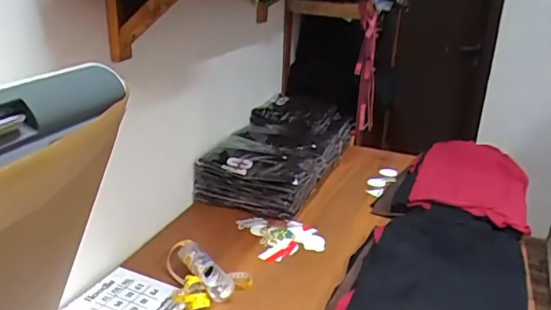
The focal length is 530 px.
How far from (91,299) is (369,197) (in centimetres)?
88.4

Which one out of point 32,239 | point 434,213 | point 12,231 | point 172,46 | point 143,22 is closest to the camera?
point 12,231

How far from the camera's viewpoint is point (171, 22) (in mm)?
1114

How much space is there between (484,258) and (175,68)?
0.90 m

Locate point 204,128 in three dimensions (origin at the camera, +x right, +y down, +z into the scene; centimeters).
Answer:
(-20.3, -7.7, 151.1)

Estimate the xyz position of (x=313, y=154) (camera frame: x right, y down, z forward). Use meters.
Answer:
(0.114, -0.002, 1.560)

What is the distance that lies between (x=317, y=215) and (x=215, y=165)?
314mm

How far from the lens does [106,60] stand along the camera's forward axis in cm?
107.4

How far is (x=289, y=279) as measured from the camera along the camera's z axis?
1194 millimetres

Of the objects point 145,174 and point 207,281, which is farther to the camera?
point 145,174

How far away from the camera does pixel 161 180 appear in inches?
57.56

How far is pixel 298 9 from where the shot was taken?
2.06m

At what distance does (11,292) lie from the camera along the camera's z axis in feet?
2.06

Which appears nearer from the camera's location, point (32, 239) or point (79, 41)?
point (32, 239)

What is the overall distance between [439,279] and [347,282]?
0.24 meters

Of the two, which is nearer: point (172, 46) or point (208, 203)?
point (172, 46)

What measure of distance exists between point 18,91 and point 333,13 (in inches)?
63.61

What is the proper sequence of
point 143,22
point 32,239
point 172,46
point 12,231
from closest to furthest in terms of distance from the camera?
point 12,231
point 32,239
point 143,22
point 172,46

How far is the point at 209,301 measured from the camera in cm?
106.2

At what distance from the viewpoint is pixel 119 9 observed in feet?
3.29

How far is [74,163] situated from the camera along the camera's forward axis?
22.15 inches

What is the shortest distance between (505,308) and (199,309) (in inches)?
27.23

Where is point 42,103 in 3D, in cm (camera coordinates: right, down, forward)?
(-28.6, -6.3, 64.5)
